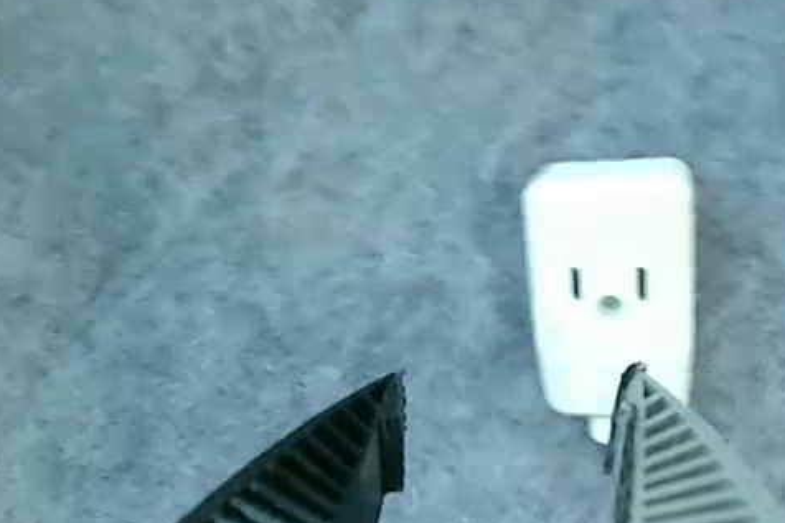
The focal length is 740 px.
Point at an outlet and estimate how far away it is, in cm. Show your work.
Position in the image: (609, 226)
Opposite edges: (531, 304), (693, 296)
Size in the image = √((693 - 531)² + (304 - 296)²) = 162 px
True size ≈ 3.0 cm
Distance = focal length × true size / size in the image = 740 × 3.0 / 162 = 13.7 cm
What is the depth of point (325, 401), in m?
0.19
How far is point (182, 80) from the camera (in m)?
0.17
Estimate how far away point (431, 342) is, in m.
0.17
